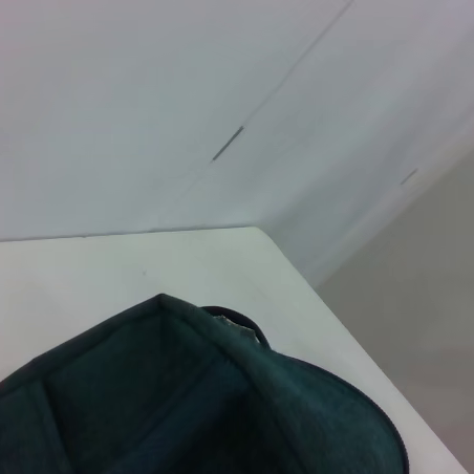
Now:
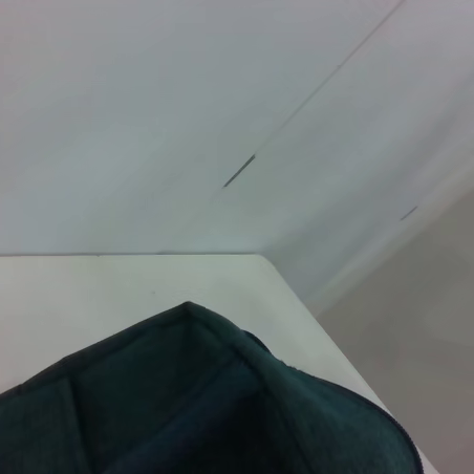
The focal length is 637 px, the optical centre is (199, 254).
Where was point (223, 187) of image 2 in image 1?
[212, 161]
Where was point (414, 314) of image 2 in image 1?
[416, 279]
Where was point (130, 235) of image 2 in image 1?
[117, 215]
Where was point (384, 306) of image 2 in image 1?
[385, 273]
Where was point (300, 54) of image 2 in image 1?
[285, 17]
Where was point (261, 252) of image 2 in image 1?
[257, 224]
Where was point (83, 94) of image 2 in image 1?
[52, 71]
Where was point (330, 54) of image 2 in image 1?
[318, 16]
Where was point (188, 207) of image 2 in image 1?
[176, 183]
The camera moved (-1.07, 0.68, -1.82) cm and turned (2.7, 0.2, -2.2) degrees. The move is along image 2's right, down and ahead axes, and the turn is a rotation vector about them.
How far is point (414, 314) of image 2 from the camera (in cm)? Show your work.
Same point in image 1: (416, 279)
Lens distortion: small
Corrected for the turn = (416, 279) rotated by (-2.7, -0.2, 2.2) degrees = (413, 317)
Shift in y = 317 − 314 = 3 px, too small to triangulate
Estimated depth ≈ 148.6 cm
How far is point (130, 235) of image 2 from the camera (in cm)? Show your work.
Same point in image 1: (117, 215)
Lens distortion: small
Corrected for the turn = (117, 215) rotated by (-2.7, -0.2, 2.2) degrees = (116, 242)
Shift in x = 116 − 130 = -14 px
Pixels from centre = 116 − 199 = -83 px
Depth = (focal length × move right − pixels from centre × move ahead) ÷ shift = (637 × (-1.07) − (-83) × (-1.82)) ÷ (-14) = (-681.59 − 151.06) ÷ (-14) = -832.65 ÷ (-14) = 59.5 cm
